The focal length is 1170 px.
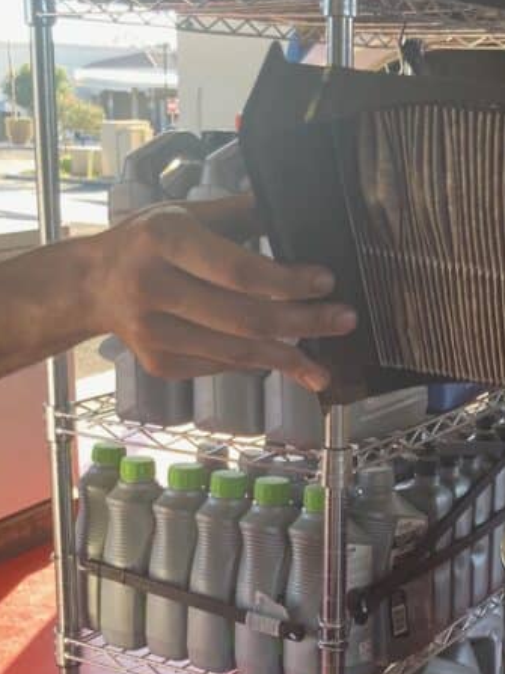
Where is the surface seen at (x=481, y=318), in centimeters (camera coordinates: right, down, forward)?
(21, -2, 107)

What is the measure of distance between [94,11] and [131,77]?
1774 cm

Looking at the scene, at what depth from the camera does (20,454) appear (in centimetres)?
414

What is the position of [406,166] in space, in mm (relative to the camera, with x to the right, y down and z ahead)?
(133, -145, 1022)

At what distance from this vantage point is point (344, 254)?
1.07 m

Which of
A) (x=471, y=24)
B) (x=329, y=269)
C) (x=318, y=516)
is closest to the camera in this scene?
(x=329, y=269)

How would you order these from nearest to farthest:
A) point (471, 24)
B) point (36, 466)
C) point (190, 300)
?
point (190, 300)
point (471, 24)
point (36, 466)

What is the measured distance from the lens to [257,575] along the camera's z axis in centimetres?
159

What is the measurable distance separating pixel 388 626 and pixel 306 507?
0.67 feet

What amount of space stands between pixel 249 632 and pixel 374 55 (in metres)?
3.80

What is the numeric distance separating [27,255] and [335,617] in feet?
2.47

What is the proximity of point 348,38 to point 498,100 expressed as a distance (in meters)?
0.44

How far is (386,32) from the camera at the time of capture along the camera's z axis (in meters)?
2.24

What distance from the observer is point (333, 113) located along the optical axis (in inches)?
39.3

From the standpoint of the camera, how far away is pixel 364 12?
5.34 feet

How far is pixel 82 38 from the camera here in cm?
215

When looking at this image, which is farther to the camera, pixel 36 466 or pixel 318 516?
pixel 36 466

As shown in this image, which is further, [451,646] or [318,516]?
[451,646]

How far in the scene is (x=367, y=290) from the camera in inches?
42.9

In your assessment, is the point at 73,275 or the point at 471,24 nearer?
the point at 73,275

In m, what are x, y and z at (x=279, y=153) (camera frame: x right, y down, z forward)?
(0.02, -0.15, 1.01)

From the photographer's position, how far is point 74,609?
1779 millimetres

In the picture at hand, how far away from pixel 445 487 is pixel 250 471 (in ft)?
1.01
